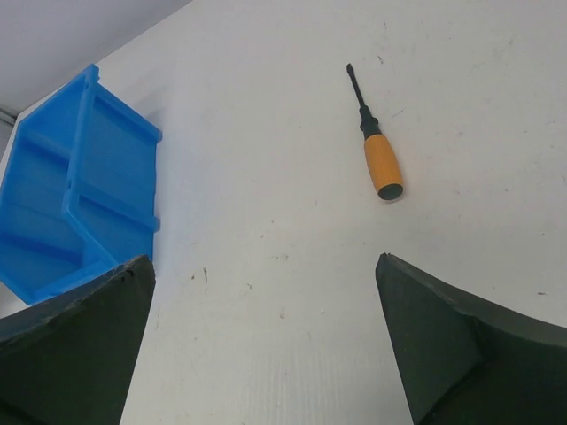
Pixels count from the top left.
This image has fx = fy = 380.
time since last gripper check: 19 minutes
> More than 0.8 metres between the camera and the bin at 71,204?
no
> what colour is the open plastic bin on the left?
blue
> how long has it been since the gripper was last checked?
it's been 19 minutes since the last gripper check.
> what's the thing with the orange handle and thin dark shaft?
a screwdriver
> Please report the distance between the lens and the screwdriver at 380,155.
0.295 metres
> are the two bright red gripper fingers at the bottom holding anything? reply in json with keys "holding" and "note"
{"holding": false, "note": "the gripper fingers are dark, not bright red"}
